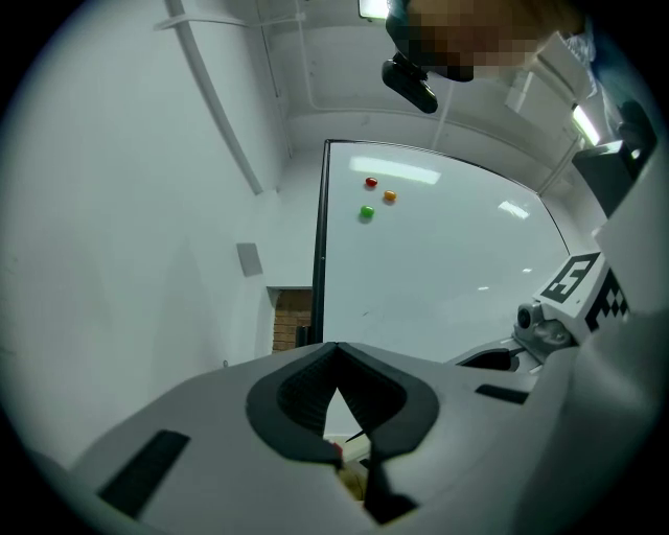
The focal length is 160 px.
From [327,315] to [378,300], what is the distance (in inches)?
3.25

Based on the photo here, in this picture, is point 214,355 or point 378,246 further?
point 214,355

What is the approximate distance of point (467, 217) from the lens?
312mm

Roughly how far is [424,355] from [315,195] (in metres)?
1.281

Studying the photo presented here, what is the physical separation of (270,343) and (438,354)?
0.946 meters

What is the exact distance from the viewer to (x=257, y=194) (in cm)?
104.8

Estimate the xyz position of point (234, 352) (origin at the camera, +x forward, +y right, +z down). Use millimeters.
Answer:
(728, -558, 471)

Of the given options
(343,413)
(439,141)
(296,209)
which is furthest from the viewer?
(439,141)

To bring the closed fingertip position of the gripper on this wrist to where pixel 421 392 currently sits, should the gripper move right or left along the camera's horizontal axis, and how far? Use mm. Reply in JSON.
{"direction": "right", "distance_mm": 22}

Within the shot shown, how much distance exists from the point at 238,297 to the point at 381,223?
893 mm

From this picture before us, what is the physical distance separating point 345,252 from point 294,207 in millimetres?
1072

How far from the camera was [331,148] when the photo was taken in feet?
1.346

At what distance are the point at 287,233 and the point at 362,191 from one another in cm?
85.2

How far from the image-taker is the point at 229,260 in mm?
785

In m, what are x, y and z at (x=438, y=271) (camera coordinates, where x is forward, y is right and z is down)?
(0.258, 0.188, 0.006)

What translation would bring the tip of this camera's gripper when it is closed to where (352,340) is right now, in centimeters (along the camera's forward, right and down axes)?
(10.6, 1.7, 5.1)

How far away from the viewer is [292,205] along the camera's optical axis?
3.912 feet

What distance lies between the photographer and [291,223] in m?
1.118

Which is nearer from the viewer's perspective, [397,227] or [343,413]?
[343,413]

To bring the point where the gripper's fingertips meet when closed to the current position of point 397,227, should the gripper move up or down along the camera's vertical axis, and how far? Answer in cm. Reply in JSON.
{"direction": "up", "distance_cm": 13.4}

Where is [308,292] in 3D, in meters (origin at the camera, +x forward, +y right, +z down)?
(1.007, -0.171, 0.157)

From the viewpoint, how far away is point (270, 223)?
1.002m

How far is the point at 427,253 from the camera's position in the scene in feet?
0.893

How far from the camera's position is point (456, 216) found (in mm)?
311

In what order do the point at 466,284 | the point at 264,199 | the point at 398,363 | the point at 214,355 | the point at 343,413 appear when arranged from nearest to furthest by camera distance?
the point at 398,363, the point at 343,413, the point at 466,284, the point at 214,355, the point at 264,199

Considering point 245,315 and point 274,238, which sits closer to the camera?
point 245,315

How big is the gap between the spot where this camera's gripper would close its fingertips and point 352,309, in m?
0.126
